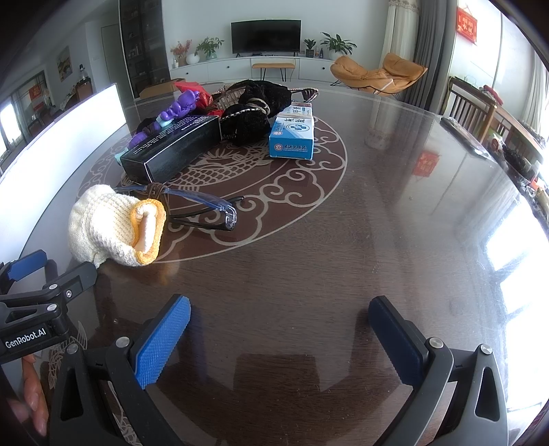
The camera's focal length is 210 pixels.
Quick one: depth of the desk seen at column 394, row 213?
The desk seen at column 394, row 213 sits about 154 mm away.
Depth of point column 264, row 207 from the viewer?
About 155 mm.
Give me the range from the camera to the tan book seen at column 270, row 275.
There isn't a tan book in this view.
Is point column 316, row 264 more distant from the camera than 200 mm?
No.
